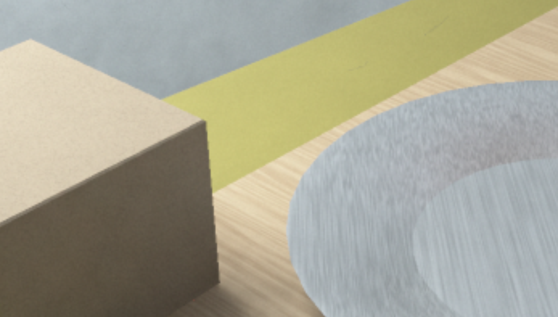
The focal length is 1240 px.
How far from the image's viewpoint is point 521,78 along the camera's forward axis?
1.932ft

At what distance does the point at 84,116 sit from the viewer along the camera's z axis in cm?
43.1

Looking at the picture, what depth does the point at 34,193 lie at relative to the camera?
390mm

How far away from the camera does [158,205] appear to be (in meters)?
0.423

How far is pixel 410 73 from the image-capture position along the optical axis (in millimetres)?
599

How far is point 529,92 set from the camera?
54.4cm

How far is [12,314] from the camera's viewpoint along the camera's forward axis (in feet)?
1.286

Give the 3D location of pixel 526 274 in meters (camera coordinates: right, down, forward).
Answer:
(0.091, 0.042, 0.450)

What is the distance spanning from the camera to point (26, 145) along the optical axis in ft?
1.363

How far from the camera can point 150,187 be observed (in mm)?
417
